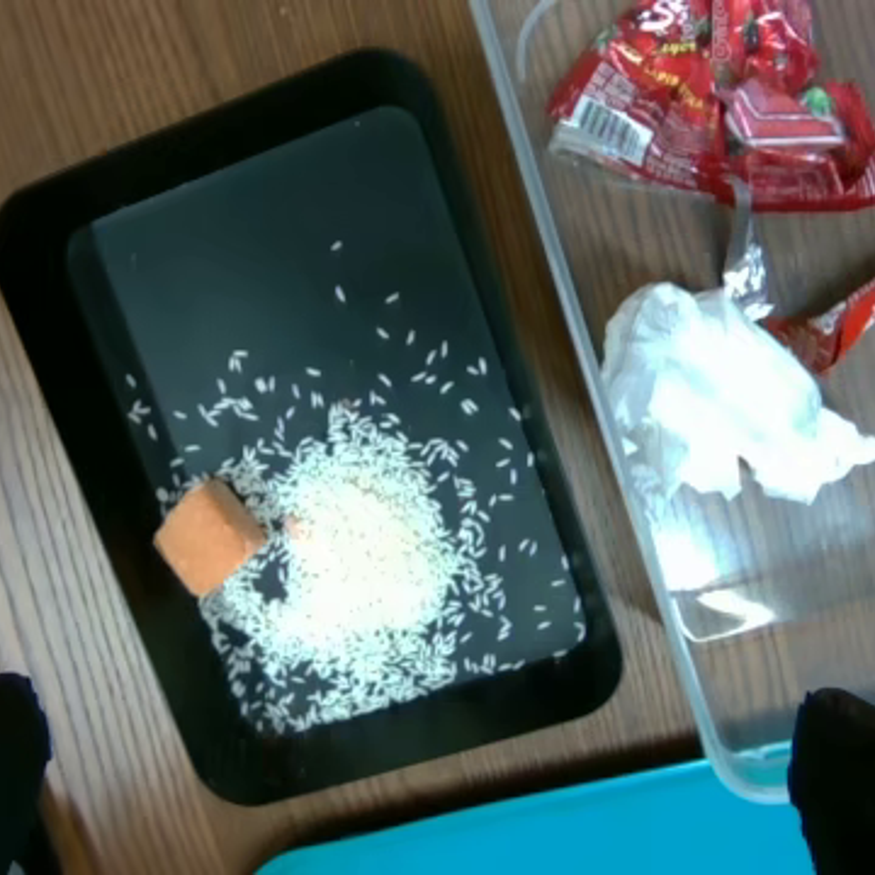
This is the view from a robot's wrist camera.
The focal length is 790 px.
| approach-axis distance from the gripper tips to the red wrapper at (696, 59) (centimetres) | 25.6 |
| the red wrapper at (696, 59) L/R of the fingertips | right |
| Camera frame vertical offset sign from the tool axis for the red wrapper at (696, 59) | up |
| lateral move to align with the black tray at (103, 232) (centimetres; count right as positive) | -13.7 |
| the black tray at (103, 232) distance along gripper axis (centimetres) | 27.3 |
